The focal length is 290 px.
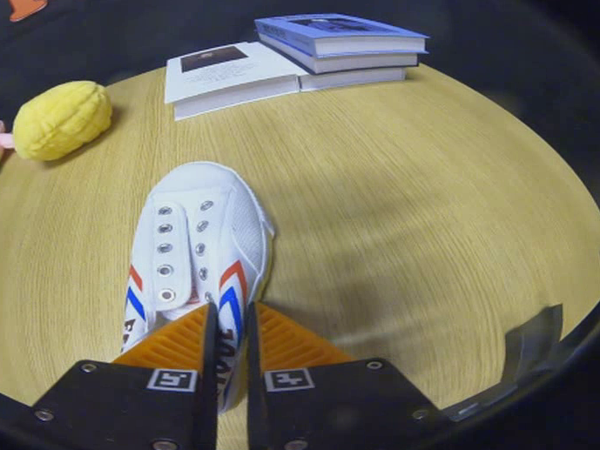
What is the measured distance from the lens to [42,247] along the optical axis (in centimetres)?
20.5

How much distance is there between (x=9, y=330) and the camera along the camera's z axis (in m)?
0.149

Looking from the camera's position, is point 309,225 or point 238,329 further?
point 309,225

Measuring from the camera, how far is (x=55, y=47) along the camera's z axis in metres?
0.321

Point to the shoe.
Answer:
(198, 243)

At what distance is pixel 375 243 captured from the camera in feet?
0.662

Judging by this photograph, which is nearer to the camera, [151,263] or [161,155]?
[151,263]

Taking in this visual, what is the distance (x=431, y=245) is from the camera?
19.8 cm

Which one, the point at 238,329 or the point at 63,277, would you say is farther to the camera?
the point at 63,277

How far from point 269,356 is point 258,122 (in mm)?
266

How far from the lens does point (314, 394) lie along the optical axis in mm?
71

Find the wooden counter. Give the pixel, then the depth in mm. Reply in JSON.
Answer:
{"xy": [408, 209], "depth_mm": 216}

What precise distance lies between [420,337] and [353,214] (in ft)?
0.373

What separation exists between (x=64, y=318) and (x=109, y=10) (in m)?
0.630

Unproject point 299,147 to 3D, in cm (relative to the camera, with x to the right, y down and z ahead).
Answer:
(0.1, -8.3, 26.0)

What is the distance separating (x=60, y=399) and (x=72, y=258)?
0.694 ft

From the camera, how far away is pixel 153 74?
1.422 ft

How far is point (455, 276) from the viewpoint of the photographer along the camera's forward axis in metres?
0.184

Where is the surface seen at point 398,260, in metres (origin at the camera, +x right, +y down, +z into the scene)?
(0.071, 0.029, 0.193)

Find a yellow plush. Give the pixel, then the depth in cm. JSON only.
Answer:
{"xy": [61, 119], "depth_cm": 23.0}
